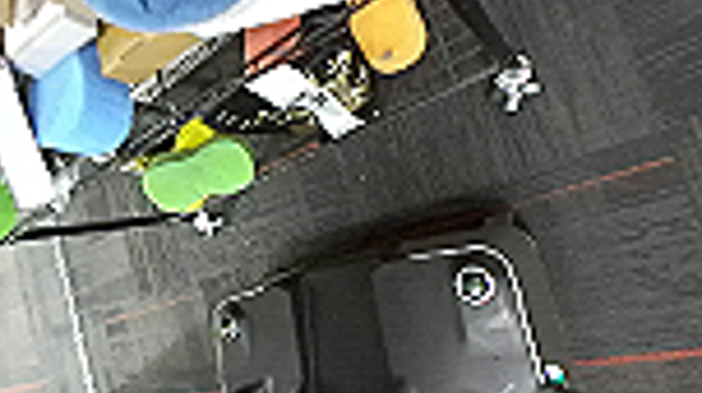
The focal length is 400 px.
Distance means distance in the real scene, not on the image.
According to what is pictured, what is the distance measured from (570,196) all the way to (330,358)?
0.550 metres

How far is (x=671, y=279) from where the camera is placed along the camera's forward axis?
0.705 m

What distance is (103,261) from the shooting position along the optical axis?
5.166 feet

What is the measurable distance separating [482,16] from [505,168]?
1.339ft

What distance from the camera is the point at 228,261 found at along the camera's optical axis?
1.225m

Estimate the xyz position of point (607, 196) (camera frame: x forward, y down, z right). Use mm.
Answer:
(747, 0, 468)

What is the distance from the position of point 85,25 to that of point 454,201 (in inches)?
28.14

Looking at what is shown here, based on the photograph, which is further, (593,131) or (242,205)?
(242,205)

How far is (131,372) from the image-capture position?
1.510 meters

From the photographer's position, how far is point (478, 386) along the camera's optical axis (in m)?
0.584

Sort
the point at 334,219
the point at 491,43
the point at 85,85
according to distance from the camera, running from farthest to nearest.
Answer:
the point at 334,219 → the point at 491,43 → the point at 85,85

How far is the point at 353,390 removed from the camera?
2.353ft

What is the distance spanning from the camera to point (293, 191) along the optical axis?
109.6 centimetres

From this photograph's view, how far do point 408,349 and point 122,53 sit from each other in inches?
22.22

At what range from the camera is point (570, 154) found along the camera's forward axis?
77.5 centimetres

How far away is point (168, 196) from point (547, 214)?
767 mm

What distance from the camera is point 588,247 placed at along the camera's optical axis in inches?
30.09

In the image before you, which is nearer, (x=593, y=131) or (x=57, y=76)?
(x=57, y=76)

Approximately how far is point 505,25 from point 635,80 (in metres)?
0.255

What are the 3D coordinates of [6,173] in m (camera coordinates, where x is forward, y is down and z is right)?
(0.476, -0.028, -0.418)

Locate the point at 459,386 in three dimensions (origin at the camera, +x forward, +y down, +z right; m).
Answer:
(0.597, 0.283, 0.162)

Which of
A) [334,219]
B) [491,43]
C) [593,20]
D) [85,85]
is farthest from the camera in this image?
[334,219]

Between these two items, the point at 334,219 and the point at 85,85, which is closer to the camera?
the point at 85,85
